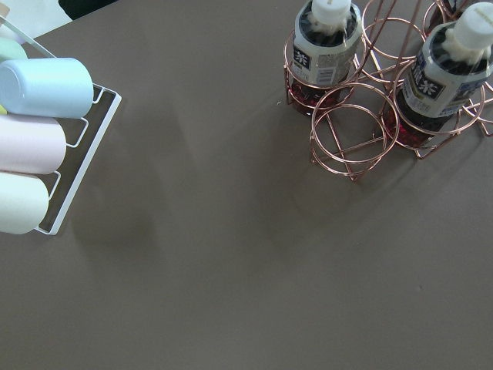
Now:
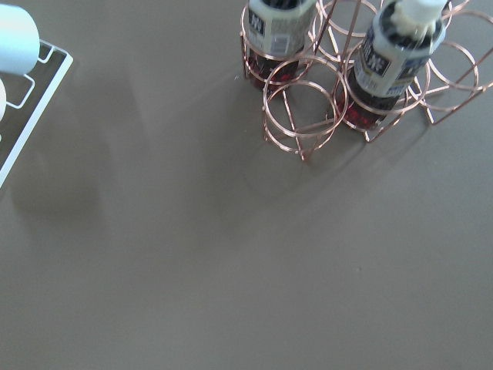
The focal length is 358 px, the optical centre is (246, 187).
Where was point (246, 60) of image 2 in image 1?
[289, 88]
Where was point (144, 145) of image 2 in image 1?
[193, 175]
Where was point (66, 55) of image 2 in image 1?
[115, 94]
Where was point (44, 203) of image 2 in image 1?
[103, 236]
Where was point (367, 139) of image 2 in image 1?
[419, 156]
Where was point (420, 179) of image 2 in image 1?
[478, 195]
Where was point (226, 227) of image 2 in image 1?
[278, 253]
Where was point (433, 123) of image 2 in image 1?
[488, 135]
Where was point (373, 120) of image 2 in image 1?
[424, 137]
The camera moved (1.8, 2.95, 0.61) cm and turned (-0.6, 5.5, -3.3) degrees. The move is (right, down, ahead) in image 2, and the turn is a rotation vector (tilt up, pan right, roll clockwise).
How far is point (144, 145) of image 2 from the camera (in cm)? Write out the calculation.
In image 1: (193, 175)
Lens distortion: small
Corrected for the turn = (193, 175) rotated by (0.6, -5.5, 3.3) degrees = (158, 167)
Disparity in y = 167 − 145 = 22 px
Pixels from centre = 167 − 187 = -20 px
Depth = (focal length × move down − pixels from centre × move ahead) ÷ disparity = (358 × 2.95 − (-20) × 0.61) ÷ 22 = (1056.1 − (-12.2)) ÷ 22 = 1068.3 ÷ 22 = 48.6 cm
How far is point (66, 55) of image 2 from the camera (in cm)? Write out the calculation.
In image 1: (115, 94)
Lens distortion: small
Corrected for the turn = (115, 94) rotated by (0.6, -5.5, 3.3) degrees = (80, 77)
Disparity in y = 77 − 55 = 22 px
Pixels from centre = 77 − 187 = -110 px
Depth = (focal length × move down − pixels from centre × move ahead) ÷ disparity = (358 × 2.95 − (-110) × 0.61) ÷ 22 = (1056.1 − (-67.1)) ÷ 22 = 1123.2 ÷ 22 = 51.1 cm
